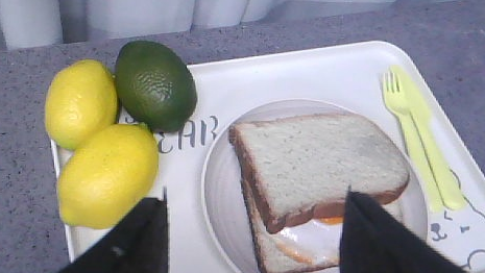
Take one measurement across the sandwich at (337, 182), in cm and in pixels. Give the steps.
Physical size ≈ 13.9 cm
Opposite edges: (245, 203), (407, 167)
Apparent size = √((407 − 245)² + (203 − 167)²) = 166 px
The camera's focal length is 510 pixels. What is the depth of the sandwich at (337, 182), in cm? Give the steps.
Depth = focal length × physical size / apparent size = 510 × 13.9 / 166 = 42.7 cm
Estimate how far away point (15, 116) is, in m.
0.43
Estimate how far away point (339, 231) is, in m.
0.41
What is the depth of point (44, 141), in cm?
42.7
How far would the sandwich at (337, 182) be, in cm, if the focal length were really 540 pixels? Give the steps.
Depth = focal length × physical size / apparent size = 540 × 13.9 / 166 = 45.2 cm
